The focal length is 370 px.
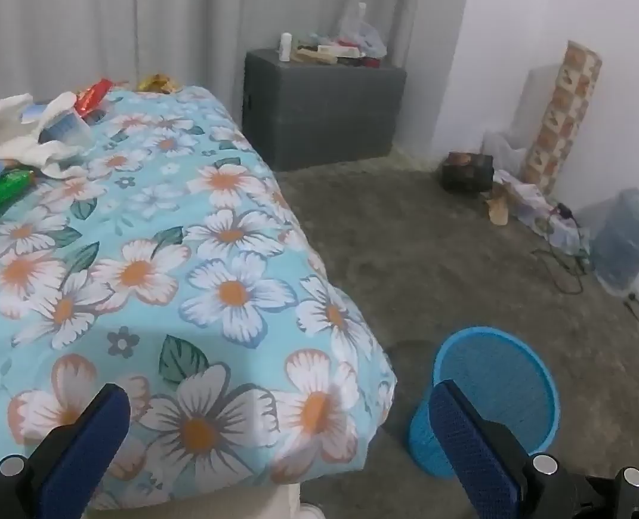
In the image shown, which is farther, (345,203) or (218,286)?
(345,203)

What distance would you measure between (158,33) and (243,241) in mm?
1116

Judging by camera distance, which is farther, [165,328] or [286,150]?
[286,150]

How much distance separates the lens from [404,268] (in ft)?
3.368

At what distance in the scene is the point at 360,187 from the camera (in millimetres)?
1319

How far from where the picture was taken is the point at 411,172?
58.62 inches

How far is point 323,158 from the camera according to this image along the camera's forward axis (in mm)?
1386

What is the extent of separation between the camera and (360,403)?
0.197 metres

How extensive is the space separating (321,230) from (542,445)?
2.685 ft

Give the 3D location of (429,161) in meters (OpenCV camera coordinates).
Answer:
(0.489, -0.430, 1.536)

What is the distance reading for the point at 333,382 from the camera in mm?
191

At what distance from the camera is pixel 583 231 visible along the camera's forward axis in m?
1.256

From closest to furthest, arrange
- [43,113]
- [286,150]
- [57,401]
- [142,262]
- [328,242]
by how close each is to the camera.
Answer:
[57,401], [142,262], [43,113], [328,242], [286,150]

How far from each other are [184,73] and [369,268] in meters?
0.871

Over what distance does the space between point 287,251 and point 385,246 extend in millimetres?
861

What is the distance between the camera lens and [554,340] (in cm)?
91.4

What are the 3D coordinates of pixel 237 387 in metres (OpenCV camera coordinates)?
(-0.039, 0.062, 0.169)

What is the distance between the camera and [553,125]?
1.253 metres

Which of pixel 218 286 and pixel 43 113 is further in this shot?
pixel 43 113

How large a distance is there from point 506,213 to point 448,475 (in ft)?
3.527

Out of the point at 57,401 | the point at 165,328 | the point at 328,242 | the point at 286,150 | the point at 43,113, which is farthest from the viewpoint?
the point at 286,150

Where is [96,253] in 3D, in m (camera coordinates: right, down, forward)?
(-0.149, -0.007, 0.217)

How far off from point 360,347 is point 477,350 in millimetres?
481
